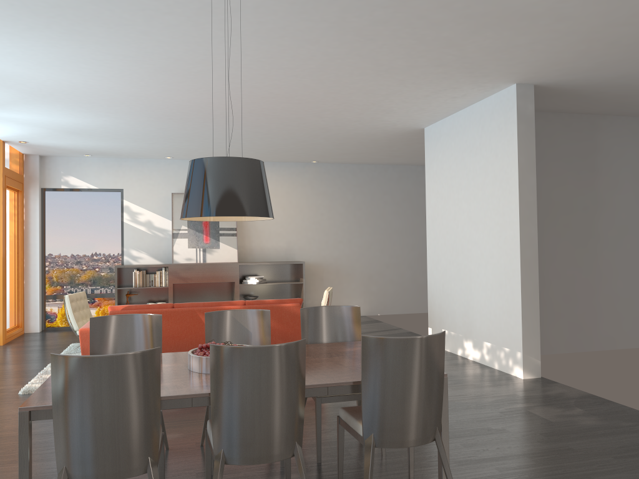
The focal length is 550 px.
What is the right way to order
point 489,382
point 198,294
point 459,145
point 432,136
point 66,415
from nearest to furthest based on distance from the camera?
point 66,415 < point 489,382 < point 459,145 < point 432,136 < point 198,294

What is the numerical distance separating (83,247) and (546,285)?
790 cm

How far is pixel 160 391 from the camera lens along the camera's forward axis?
8.51 feet

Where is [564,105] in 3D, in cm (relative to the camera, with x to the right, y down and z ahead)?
(306, -161, 690)

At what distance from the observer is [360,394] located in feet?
12.3

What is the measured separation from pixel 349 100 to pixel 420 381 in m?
4.36

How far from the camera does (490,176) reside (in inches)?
253

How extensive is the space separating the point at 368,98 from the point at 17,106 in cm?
415

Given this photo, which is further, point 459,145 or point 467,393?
point 459,145

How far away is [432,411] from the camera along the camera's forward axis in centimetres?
288

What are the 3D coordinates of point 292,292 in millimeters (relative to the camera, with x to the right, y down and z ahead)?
(-536, 1148, 10919)

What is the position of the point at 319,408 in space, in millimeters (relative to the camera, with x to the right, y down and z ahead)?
(-2, 1155, 3668)

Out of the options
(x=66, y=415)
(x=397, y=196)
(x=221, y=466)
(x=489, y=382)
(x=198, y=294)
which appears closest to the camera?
(x=66, y=415)

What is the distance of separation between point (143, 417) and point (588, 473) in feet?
8.85

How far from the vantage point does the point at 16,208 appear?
9544mm

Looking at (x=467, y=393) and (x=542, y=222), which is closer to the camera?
(x=467, y=393)

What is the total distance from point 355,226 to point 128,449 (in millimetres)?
9172

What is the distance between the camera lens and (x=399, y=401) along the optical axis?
2800 mm

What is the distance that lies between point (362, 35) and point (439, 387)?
2931 mm

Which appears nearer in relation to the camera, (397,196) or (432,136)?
(432,136)

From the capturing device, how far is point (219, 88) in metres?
5.95

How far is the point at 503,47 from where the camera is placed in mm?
4841

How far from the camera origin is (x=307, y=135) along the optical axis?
27.7ft
